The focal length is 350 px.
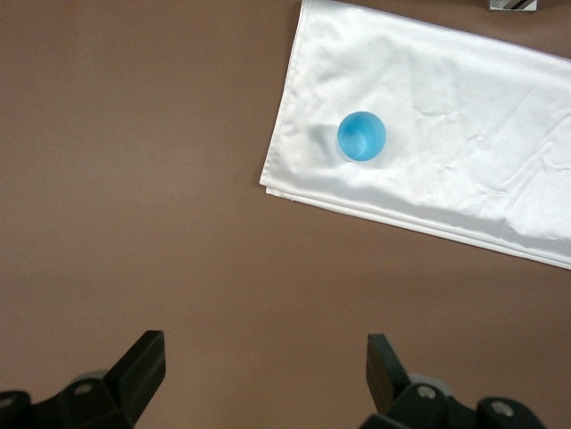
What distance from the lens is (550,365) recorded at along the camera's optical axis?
2.064ft

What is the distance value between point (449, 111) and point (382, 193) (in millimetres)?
186

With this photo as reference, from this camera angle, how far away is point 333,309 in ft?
2.032

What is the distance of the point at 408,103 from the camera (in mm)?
600

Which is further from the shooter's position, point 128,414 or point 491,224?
point 491,224

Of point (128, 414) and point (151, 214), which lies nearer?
point (128, 414)

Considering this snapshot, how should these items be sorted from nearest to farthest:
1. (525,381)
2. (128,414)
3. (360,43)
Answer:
(128,414) < (360,43) < (525,381)

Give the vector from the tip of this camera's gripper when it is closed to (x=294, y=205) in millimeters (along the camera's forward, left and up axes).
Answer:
(444, -22, 85)

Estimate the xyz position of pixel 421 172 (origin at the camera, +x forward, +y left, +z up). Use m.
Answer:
(0.605, -0.234, 0.080)

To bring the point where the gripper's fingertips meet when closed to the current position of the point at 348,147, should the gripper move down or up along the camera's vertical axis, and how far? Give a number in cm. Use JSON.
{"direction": "up", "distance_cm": 17.7}

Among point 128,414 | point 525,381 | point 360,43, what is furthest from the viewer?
point 525,381

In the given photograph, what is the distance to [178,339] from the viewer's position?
620 mm

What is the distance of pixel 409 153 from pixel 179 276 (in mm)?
459

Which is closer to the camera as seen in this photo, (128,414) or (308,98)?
(128,414)

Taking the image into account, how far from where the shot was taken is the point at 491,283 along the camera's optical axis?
2.032 ft

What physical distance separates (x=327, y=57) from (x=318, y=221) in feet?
0.924

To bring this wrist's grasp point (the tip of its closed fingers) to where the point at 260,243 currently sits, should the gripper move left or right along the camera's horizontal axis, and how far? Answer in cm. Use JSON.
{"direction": "left", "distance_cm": 3.8}

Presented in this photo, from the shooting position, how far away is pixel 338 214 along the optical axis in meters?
0.609

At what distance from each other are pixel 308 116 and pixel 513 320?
52.2 centimetres

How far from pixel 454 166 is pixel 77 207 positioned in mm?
669

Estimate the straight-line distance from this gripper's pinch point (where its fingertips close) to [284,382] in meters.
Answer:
0.519

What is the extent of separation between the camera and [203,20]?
589 millimetres

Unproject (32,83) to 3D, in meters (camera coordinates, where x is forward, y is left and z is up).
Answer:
(0.591, 0.441, 0.232)

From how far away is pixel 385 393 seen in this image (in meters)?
0.121

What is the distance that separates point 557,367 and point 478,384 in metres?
0.146

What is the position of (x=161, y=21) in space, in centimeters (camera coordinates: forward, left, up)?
(58.9, 21.7, 33.7)

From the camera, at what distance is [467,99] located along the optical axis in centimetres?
60.0
